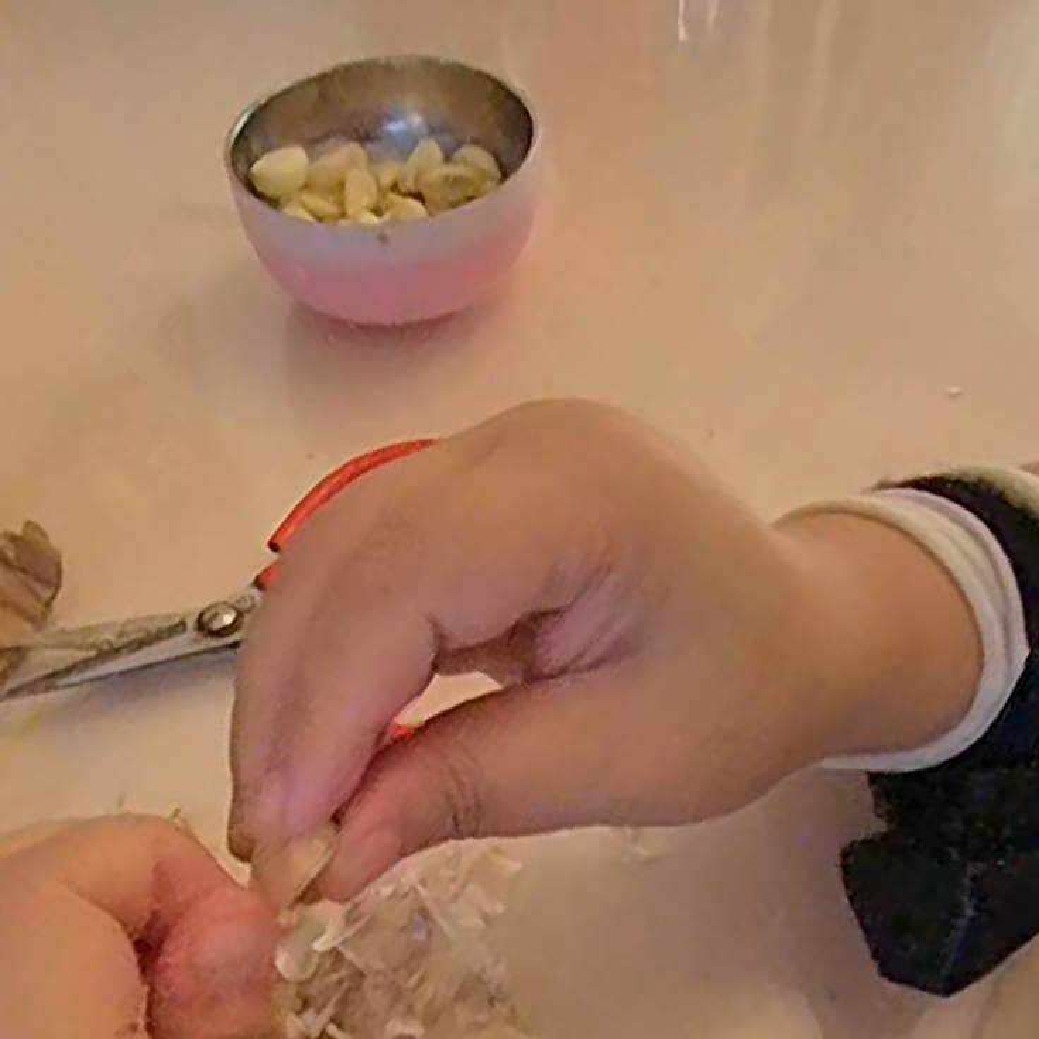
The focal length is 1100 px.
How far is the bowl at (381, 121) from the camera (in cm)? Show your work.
Edge pixels: (229, 186), (539, 186)
Actual span ≈ 12.2 cm
Apparent span = 539 - 229 = 310 px
Depth = focal length * actual span / apparent span = 1100 * 12.2 / 310 = 43.3 cm
